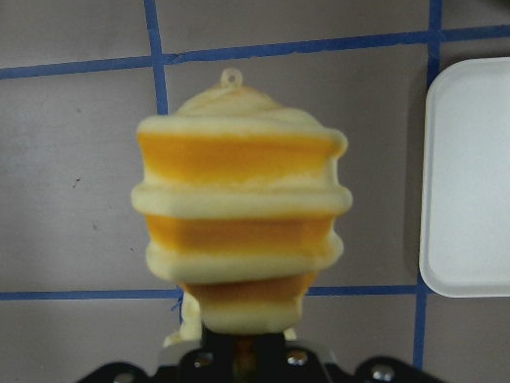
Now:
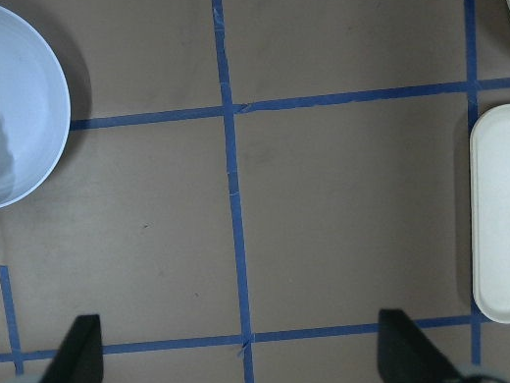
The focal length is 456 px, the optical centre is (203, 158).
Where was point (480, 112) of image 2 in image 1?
[441, 67]
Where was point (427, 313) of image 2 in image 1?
[367, 281]
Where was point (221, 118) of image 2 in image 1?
[150, 69]
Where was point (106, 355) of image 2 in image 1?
[48, 301]
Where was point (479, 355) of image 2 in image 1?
[423, 326]
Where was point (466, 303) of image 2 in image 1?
[412, 274]
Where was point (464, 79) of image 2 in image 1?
[425, 27]
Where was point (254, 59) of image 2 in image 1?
[184, 3]
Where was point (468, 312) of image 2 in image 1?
[413, 282]
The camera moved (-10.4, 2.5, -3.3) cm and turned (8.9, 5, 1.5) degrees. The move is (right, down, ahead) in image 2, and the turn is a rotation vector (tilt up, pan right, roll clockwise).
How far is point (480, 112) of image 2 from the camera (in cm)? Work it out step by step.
In image 1: (441, 67)
Lens distortion: small
Corrected for the turn = (441, 67) rotated by (-8.9, -5, -1.5) degrees = (387, 136)
Parallax in x = 387 - 480 = -93 px
Pixels from centre = 387 - 203 = 184 px
Depth = (focal length * move right - pixels from centre * move ahead) / parallax = (456 * (-10.4) - 184 * (-3.3)) / (-93) = (-4742.4 - (-607.2)) / (-93) = -4135.2 / (-93) = 44.5 cm
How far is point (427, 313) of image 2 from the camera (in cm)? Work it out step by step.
In image 1: (367, 281)
Lens distortion: small
Corrected for the turn = (367, 281) rotated by (-8.9, -5, -1.5) degrees = (335, 352)
Parallax in x = 335 - 427 = -92 px
Pixels from centre = 335 - 203 = 132 px
Depth = (focal length * move right - pixels from centre * move ahead) / parallax = (456 * (-10.4) - 132 * (-3.3)) / (-92) = (-4742.4 - (-435.6)) / (-92) = -4306.8 / (-92) = 46.8 cm
